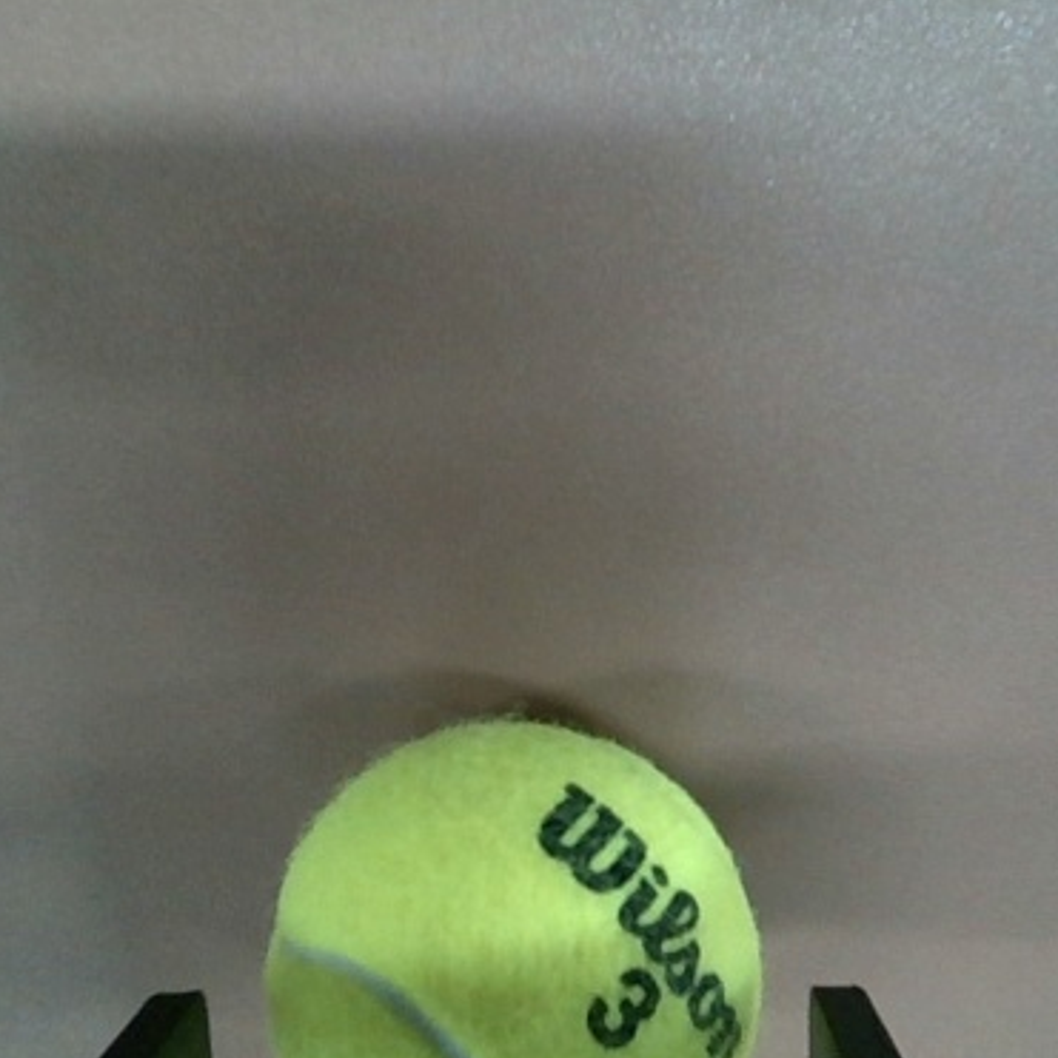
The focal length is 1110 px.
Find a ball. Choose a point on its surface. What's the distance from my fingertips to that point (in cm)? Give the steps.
Where the fingertips would meet: at (510, 1016), depth ≈ 16.4 cm
Ball: at (514, 953), depth ≈ 12.8 cm
Ahead = object depth - fingertip depth = 12.8 - 16.4 = -3.6 cm
Right of the fingertips ≈ 0.3 cm
Down from the fingertips ≈ -2.0 cm
Straight-line distance = √(ahead² + right² + down²) = √((-3.6)² + 0.3² + (-2.0)²) = 4.1 cm
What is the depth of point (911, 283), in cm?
14.9
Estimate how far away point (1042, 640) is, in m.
0.17
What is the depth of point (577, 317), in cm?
15.1
